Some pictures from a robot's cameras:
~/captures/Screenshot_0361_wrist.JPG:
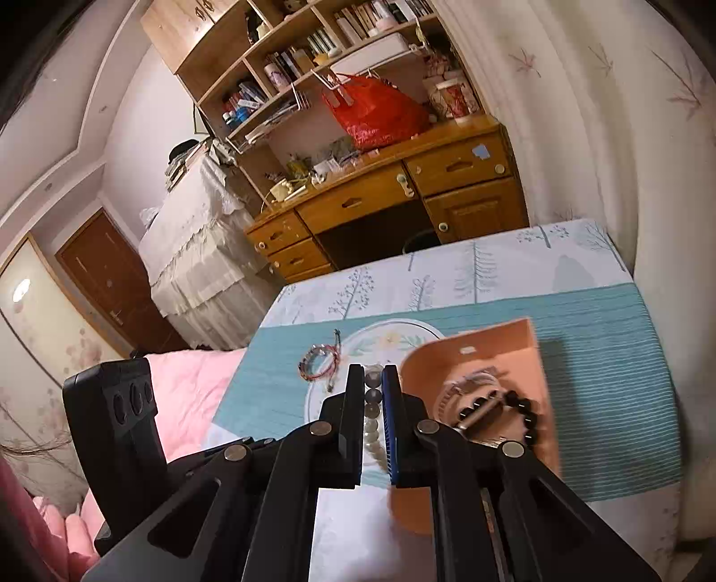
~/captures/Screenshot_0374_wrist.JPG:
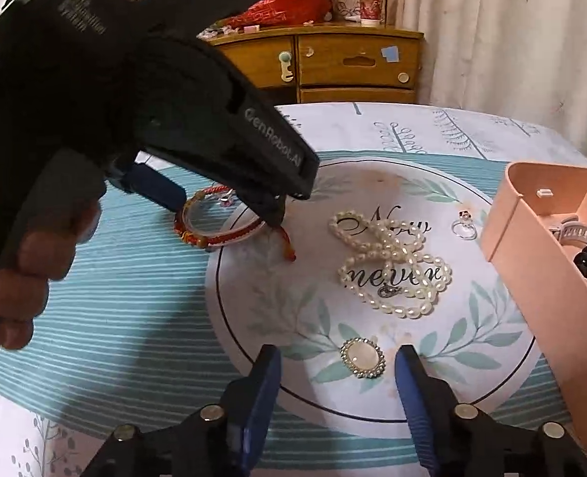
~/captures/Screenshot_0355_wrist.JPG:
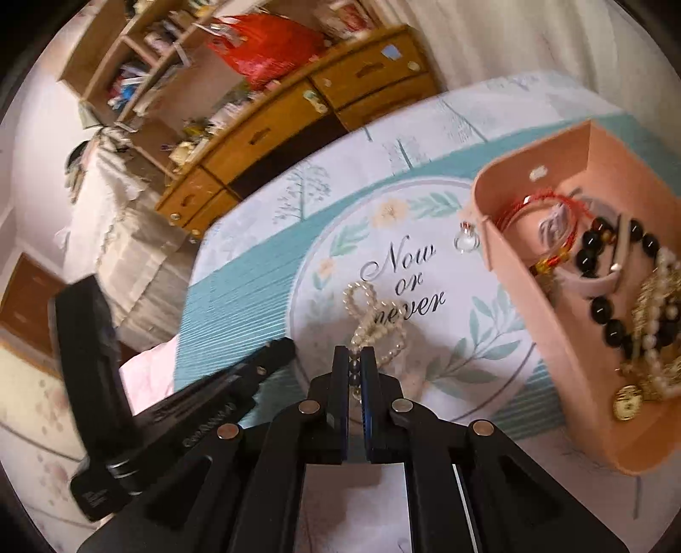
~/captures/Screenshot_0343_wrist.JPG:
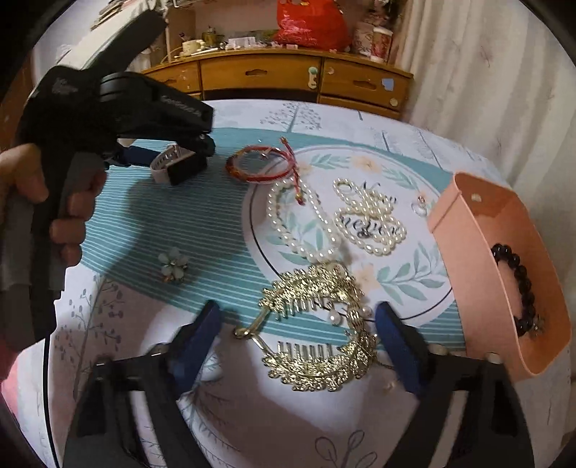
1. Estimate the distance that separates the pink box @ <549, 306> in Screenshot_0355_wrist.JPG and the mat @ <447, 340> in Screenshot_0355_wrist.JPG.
6.7 centimetres
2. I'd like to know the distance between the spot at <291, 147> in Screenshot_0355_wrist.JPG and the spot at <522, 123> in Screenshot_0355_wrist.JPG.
78.0 centimetres
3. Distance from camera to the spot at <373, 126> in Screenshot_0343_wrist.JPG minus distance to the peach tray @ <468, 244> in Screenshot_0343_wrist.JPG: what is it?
16.4 centimetres
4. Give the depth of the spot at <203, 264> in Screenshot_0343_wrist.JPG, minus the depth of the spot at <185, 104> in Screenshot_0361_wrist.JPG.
-102.0 centimetres
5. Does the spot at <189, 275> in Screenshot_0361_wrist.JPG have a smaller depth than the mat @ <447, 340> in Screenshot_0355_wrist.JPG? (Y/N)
N
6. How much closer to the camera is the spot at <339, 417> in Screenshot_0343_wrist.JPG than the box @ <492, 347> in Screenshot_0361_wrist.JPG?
16.9 centimetres
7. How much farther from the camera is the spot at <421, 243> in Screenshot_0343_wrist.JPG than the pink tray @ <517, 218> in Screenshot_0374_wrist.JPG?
3.8 centimetres
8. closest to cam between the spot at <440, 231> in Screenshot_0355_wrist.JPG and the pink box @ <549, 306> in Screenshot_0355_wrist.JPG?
the pink box @ <549, 306> in Screenshot_0355_wrist.JPG
